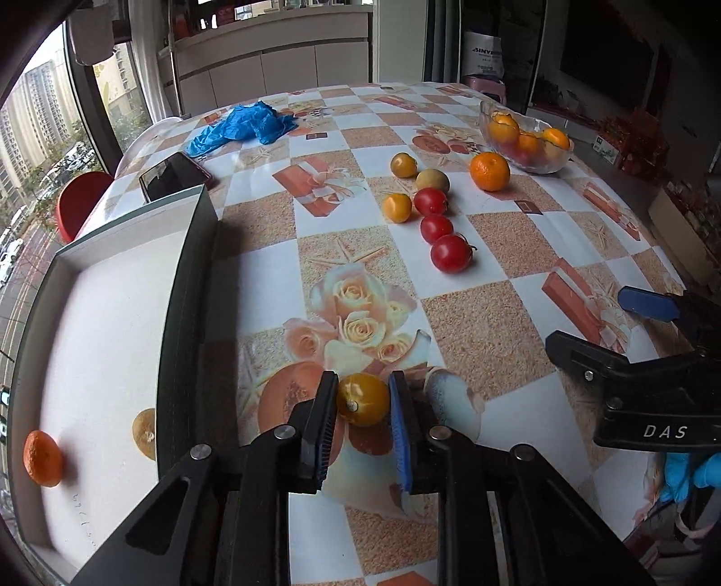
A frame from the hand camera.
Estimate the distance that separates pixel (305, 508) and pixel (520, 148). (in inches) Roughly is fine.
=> 13 inches
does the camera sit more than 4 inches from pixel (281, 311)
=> Yes
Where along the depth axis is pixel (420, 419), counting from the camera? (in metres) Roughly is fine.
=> 0.09 metres
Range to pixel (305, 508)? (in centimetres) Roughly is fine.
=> 10 centimetres
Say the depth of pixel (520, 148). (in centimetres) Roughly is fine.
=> 22 centimetres
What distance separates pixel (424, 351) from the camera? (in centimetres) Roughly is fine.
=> 14 centimetres
